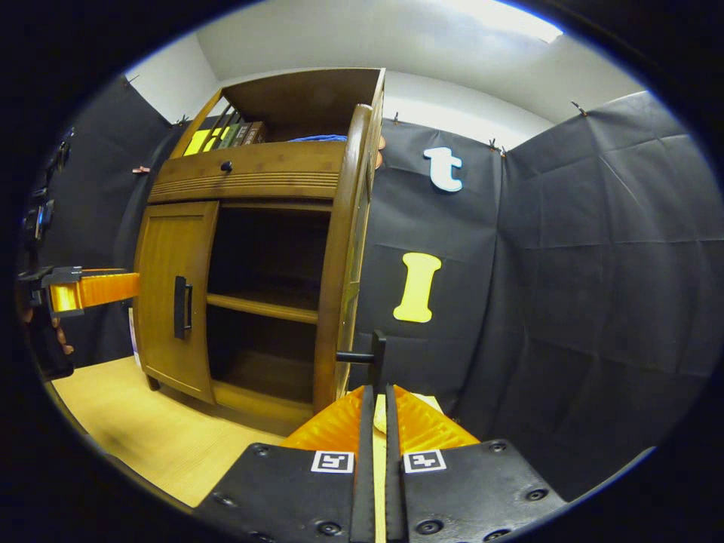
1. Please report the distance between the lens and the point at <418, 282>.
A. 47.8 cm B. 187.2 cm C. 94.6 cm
C
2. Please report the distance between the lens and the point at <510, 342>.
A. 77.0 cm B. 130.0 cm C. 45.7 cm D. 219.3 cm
A
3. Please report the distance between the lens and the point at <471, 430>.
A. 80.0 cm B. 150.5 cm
A
